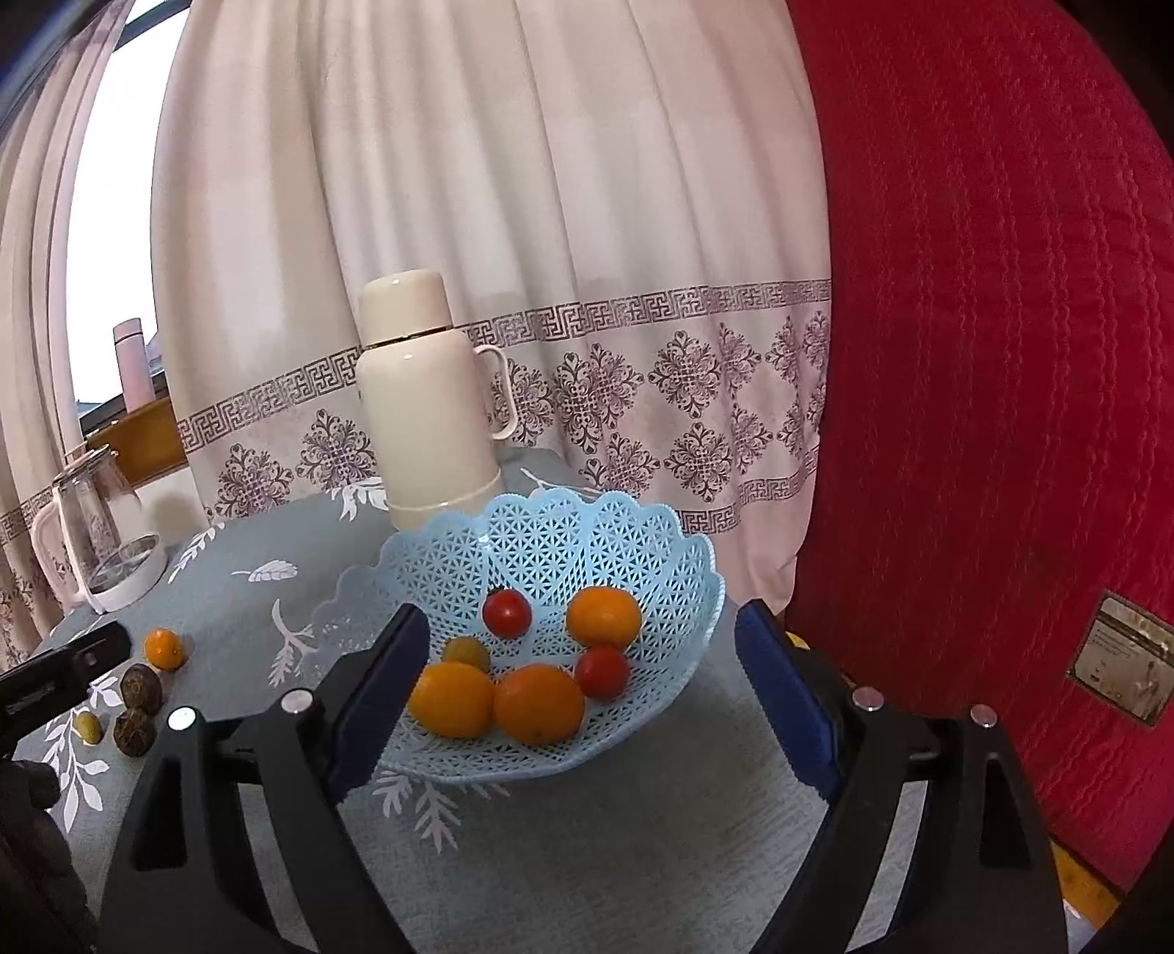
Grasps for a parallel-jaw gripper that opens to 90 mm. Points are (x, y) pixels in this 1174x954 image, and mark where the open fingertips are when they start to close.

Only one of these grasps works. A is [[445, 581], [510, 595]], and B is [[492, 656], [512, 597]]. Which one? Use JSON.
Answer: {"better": "B", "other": "misses"}

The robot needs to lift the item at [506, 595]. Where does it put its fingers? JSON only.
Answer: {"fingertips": [[471, 637], [550, 612]]}

